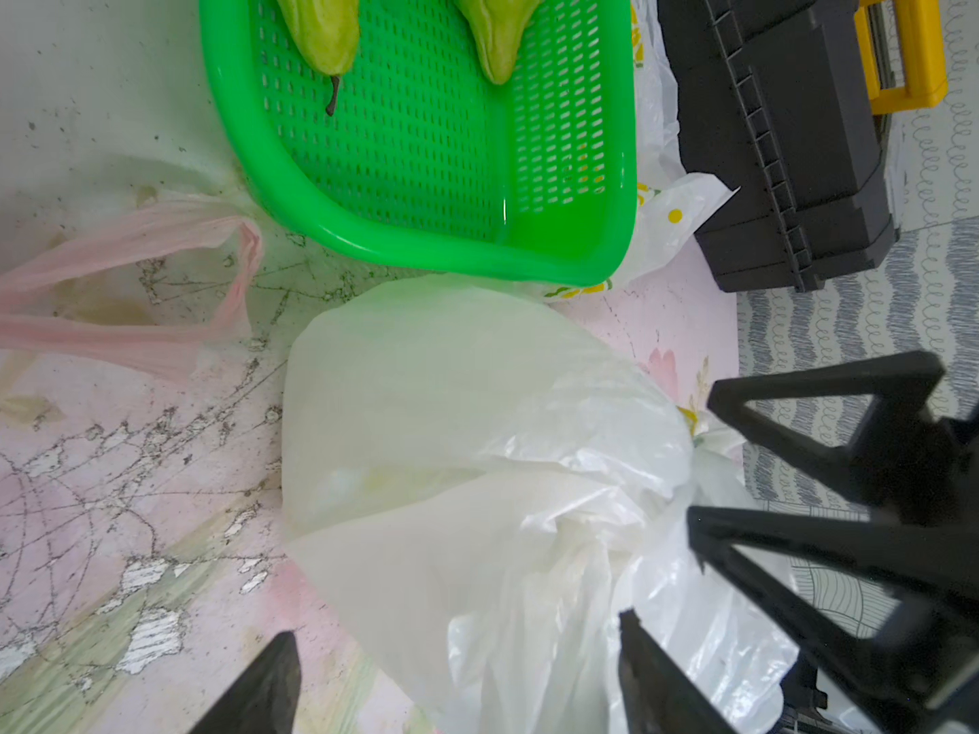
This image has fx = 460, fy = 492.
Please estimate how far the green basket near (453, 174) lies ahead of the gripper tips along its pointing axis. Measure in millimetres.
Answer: Looking down the gripper's axis, the fingertips are behind the green basket by 305 millimetres.
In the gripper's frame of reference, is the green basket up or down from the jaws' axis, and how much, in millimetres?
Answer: To bring the jaws onto the green basket vertically in the wrist view, the gripper should travel 73 millimetres up.
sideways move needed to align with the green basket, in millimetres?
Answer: The off-center distance of the green basket from the gripper centerline is 5 millimetres left.
